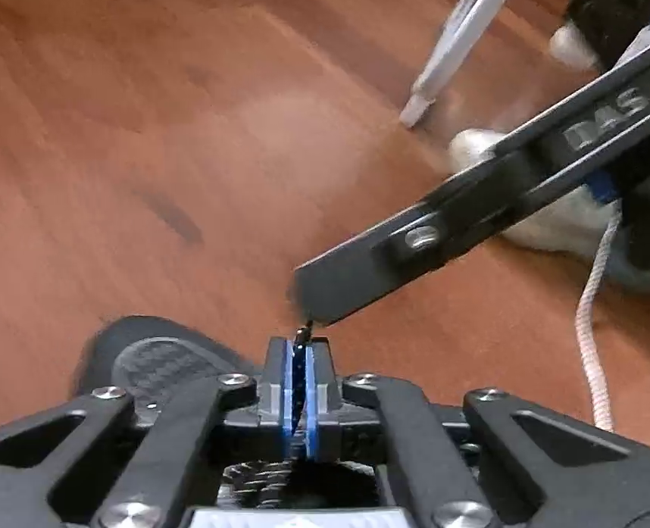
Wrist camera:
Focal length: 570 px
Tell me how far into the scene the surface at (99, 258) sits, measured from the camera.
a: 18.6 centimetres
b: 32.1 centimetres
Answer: b: 32.1 centimetres
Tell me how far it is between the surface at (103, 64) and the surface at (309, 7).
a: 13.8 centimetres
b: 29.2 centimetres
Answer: b: 29.2 centimetres
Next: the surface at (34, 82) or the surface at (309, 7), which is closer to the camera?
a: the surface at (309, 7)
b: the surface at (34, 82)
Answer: b: the surface at (34, 82)
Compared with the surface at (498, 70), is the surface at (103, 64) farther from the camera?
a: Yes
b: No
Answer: b: No
